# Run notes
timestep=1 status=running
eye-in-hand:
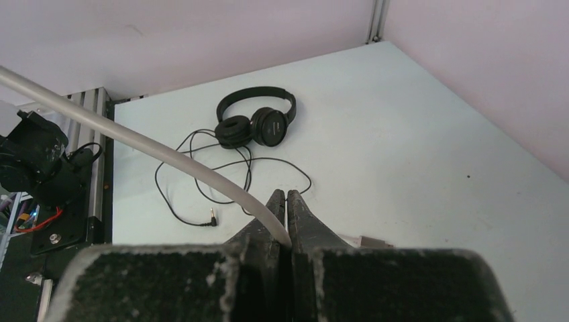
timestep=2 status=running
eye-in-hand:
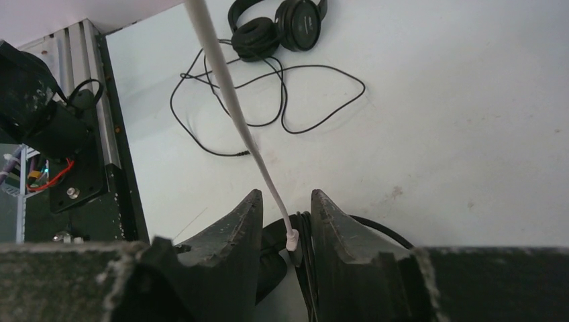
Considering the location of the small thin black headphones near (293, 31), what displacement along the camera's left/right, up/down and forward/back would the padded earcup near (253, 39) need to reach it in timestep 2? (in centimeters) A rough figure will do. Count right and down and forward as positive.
5, -1, -1
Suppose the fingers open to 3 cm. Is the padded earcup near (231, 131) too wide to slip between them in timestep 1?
Yes.
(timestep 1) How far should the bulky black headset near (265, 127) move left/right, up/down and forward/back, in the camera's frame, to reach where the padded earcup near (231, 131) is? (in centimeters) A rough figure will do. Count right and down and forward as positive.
-6, 1, 0
